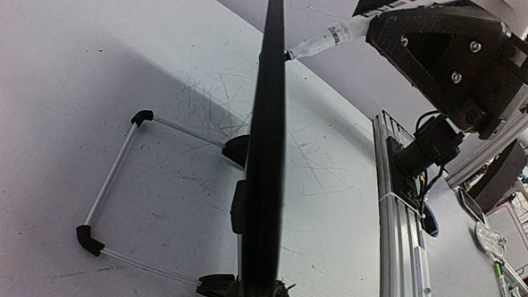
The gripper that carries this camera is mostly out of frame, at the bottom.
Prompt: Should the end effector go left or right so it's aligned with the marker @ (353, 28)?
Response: Right.

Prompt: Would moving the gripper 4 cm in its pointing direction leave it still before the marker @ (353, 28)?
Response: Yes

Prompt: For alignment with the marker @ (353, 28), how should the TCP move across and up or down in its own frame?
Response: Right 4.2 cm, up 7.6 cm.

